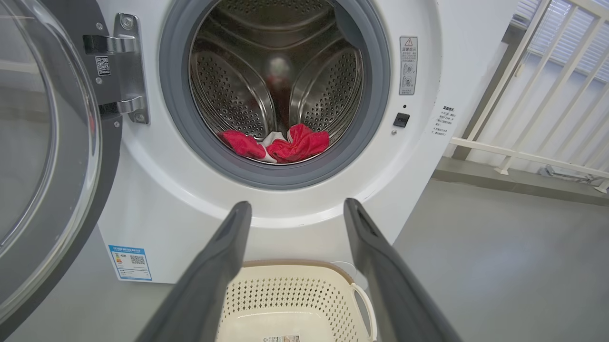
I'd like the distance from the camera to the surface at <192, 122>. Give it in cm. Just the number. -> 33.8
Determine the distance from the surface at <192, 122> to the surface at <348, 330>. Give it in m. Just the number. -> 0.454
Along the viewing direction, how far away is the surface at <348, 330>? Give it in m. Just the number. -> 0.427
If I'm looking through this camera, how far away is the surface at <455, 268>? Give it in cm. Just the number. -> 72.0
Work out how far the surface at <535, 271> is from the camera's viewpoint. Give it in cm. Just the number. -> 77.4
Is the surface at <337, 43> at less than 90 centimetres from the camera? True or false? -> True
